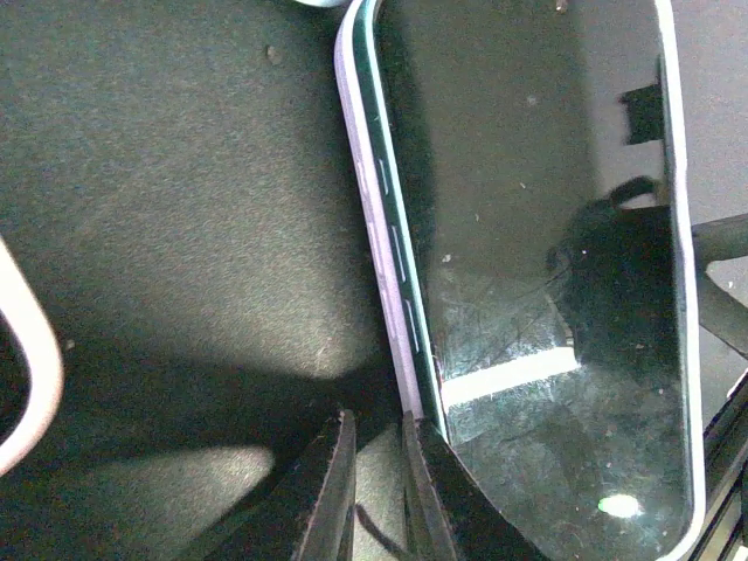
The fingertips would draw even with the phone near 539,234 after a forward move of 4.1 cm.
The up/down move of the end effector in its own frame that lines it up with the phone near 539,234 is 3.2 cm up.
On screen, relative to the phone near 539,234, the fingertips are lower.
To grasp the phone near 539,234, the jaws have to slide right.
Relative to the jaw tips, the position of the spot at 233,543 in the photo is lower.
